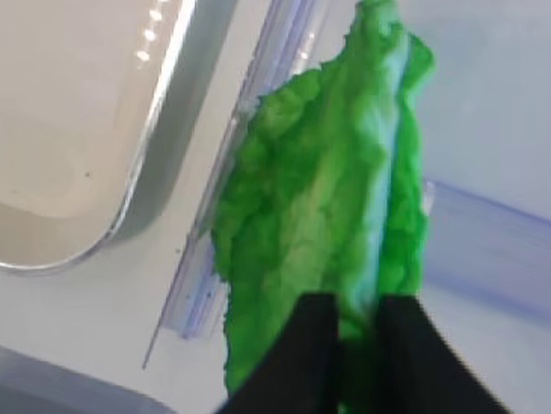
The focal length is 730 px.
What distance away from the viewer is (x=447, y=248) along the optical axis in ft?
0.788

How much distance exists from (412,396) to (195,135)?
16.4cm

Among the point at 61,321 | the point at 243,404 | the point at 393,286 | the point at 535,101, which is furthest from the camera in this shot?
the point at 61,321

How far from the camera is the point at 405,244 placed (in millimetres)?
134

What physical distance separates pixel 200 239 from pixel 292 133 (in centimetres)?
5.1

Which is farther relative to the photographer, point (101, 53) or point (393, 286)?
point (101, 53)

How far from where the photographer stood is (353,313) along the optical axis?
0.374 ft

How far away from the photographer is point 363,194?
4.74 inches

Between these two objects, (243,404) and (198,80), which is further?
(198,80)

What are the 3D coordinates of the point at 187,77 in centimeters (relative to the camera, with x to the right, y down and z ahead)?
(-2.6, -4.0, 22.9)

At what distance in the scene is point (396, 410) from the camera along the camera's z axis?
91 mm

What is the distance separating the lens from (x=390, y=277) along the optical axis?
0.437 ft

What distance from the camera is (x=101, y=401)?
519 millimetres

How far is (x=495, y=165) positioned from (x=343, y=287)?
0.438 ft

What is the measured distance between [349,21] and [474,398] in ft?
0.537

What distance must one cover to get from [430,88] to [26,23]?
0.125 m

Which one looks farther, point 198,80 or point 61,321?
point 61,321

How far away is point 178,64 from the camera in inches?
8.85

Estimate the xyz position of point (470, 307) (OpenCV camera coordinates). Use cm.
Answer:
(6.6, 3.4, 24.5)

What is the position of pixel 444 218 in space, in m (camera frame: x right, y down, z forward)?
(0.055, 0.004, 0.238)

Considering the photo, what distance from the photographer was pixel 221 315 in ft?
0.823

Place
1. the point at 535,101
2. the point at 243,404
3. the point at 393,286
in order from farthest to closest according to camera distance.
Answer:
the point at 535,101, the point at 393,286, the point at 243,404

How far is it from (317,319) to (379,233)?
0.067 ft
